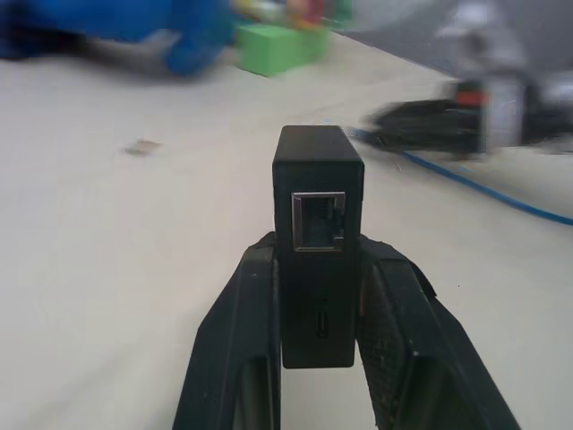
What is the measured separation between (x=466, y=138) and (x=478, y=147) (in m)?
0.011

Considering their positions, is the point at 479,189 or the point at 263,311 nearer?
the point at 263,311

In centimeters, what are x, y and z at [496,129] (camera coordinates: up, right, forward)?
(6.2, 14.9, 24.8)

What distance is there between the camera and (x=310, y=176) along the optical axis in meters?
0.077

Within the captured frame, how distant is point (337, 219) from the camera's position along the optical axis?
78 millimetres

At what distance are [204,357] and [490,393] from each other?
0.047 m

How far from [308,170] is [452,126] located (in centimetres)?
22.7

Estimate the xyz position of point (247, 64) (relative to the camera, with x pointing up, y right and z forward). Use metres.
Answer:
(0.188, -0.048, 0.435)

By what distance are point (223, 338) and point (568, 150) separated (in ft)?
0.973

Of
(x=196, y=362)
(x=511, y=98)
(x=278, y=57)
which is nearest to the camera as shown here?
(x=196, y=362)

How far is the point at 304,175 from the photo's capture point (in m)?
0.077

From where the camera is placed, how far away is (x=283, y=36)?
1.421ft

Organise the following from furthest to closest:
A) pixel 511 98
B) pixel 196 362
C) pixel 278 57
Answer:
pixel 278 57 → pixel 511 98 → pixel 196 362

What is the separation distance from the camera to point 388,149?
0.301 meters

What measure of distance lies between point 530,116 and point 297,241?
24.5cm

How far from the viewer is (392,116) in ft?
0.950

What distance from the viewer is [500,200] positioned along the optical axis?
296 millimetres

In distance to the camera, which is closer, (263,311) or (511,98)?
(263,311)

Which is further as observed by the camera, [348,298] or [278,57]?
[278,57]

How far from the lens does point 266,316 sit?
0.210 ft

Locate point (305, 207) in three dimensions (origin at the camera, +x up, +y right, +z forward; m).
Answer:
(0.002, 0.004, 0.079)

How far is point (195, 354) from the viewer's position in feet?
0.201
